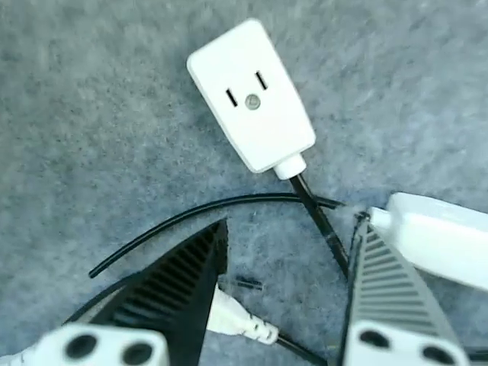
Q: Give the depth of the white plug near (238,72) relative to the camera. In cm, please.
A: Roughly 11.7 cm from the viewpoint.
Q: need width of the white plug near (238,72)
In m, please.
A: Roughly 0.029 m.
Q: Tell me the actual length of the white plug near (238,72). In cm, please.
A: 5.6 cm.
